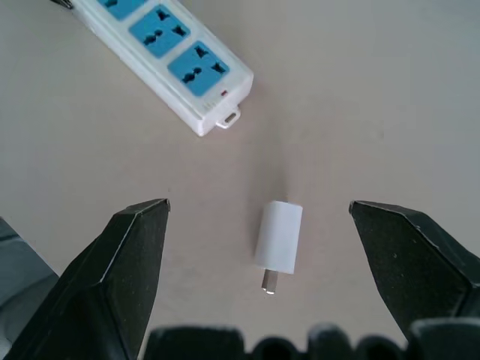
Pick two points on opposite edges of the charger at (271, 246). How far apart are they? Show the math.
Real size ≈ 3.0 cm
Edge pixels: (256, 244), (296, 251)
Apparent size = √((296 − 256)² + (251 − 244)²) = 41 px
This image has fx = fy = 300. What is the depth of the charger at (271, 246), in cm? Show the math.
Distance = focal length × real size / apparent size = 300 × 3.0 / 41 = 22.0 cm
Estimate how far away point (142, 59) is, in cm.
22.2
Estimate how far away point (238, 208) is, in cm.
23.8
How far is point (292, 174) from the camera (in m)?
0.249
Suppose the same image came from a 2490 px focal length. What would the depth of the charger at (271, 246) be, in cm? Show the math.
Distance = focal length × real size / apparent size = 2490 × 3.0 / 41 = 182.2 cm
